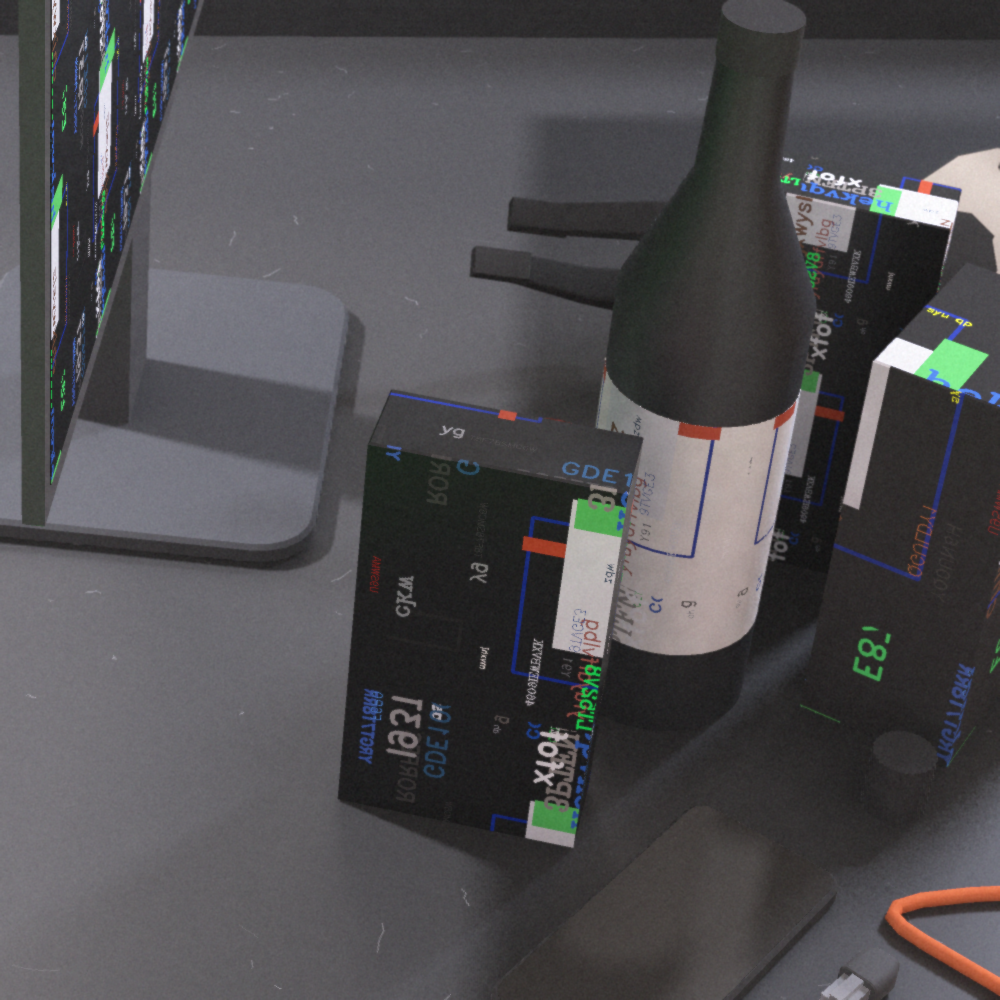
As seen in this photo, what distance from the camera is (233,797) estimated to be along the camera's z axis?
1.035 meters

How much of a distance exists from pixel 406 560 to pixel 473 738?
0.083 meters

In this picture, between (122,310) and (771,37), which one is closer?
(771,37)

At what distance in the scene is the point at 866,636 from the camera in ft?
3.539

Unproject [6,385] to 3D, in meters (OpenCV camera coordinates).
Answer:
(-0.226, -0.052, 1.230)

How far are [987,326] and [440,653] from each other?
0.251 m

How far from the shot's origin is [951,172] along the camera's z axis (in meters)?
1.275

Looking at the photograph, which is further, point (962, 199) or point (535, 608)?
point (962, 199)

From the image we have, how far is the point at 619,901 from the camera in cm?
99.8

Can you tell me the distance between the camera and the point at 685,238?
0.982 metres

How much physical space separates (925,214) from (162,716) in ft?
1.207

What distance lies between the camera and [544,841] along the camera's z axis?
1.031 metres

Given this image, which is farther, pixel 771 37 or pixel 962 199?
pixel 962 199

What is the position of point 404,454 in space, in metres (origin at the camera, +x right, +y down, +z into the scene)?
(-0.033, -0.016, 0.942)

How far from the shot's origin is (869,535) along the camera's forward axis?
1.054m

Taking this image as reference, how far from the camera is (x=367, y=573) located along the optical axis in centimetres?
97.4

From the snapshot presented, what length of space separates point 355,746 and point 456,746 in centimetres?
4.0
